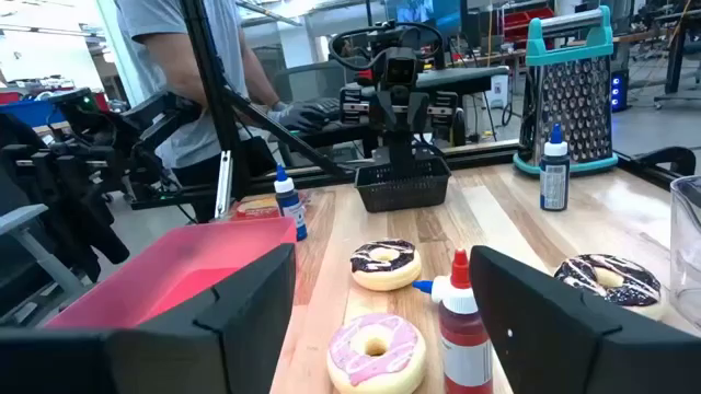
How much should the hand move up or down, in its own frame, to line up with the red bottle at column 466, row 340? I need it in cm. down by 10.1 cm
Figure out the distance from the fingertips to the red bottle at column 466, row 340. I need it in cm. 14.0 cm
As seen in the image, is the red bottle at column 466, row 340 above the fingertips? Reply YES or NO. NO
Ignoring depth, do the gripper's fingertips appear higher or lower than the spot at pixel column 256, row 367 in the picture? higher
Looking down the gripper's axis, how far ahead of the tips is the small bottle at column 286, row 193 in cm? 39.8 cm
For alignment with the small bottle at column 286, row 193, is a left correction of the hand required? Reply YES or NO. YES
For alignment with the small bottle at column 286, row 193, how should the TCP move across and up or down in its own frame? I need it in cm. left by 10.7 cm; down by 12.1 cm
